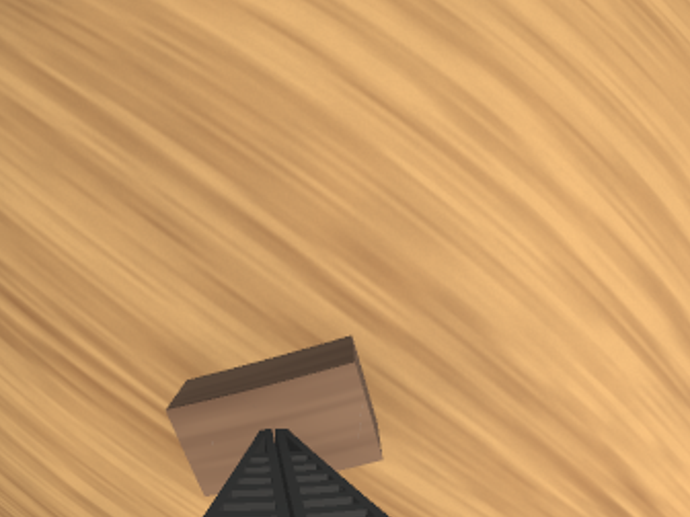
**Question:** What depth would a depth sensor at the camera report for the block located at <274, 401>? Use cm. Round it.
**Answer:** Maybe 11 centimetres.

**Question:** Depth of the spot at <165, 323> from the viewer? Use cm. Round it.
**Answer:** 13 centimetres or so.

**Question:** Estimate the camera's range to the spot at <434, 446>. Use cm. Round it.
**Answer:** 14 centimetres, roughly.

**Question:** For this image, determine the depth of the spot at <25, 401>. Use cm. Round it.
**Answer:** It's 13 centimetres away.

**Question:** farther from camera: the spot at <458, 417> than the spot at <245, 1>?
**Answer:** Yep.

